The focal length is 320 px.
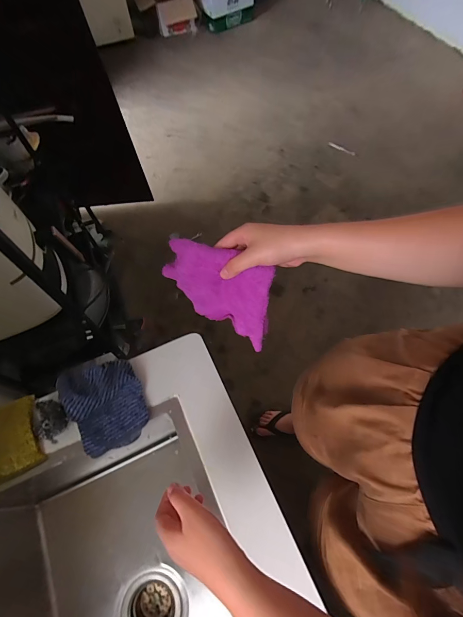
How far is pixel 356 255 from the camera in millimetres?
378

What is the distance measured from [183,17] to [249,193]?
139.0cm

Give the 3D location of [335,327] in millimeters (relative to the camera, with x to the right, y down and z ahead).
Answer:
(470, 85, 1425)

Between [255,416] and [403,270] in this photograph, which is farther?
[255,416]

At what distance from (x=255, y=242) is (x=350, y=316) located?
1144 mm

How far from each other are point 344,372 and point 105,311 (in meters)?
0.717

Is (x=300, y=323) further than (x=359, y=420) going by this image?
Yes

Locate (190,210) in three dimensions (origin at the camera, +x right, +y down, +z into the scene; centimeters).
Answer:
(-22.5, -53.6, 173.0)

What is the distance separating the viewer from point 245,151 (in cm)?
185.3

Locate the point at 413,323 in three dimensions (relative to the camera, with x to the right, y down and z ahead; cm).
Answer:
(80.2, 6.5, 139.0)

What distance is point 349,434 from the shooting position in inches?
16.12

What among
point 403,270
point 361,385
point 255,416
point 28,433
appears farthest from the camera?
point 255,416

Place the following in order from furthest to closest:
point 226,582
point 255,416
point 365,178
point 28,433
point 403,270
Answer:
1. point 365,178
2. point 255,416
3. point 28,433
4. point 403,270
5. point 226,582

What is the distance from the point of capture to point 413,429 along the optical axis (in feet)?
1.084

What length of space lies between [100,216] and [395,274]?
147.8 centimetres

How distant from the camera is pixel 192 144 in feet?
6.053

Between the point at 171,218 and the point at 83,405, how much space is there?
1371 mm

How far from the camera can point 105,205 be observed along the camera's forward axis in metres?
1.504

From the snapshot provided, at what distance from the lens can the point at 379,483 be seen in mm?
341

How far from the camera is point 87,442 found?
52.1 centimetres

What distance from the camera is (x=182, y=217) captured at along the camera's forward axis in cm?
172.2

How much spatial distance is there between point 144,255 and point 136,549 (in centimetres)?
135.6
